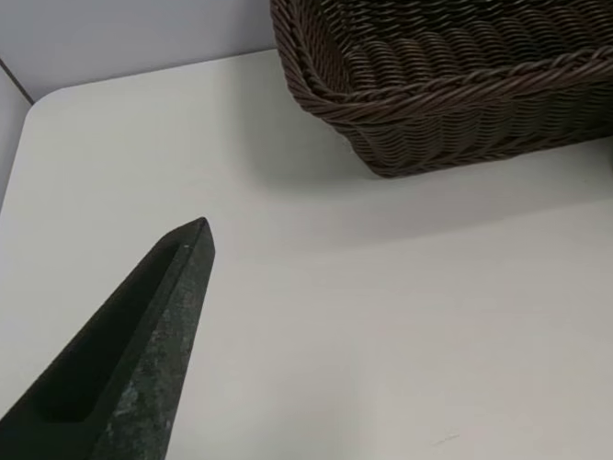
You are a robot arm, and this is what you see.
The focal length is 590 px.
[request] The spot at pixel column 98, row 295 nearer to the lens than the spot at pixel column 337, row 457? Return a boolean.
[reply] False
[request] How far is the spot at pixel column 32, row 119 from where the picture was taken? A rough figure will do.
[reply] 509 mm.
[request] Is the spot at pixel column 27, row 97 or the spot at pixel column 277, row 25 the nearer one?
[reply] The spot at pixel column 277, row 25.
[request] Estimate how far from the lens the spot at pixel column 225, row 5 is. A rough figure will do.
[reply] 471 mm.
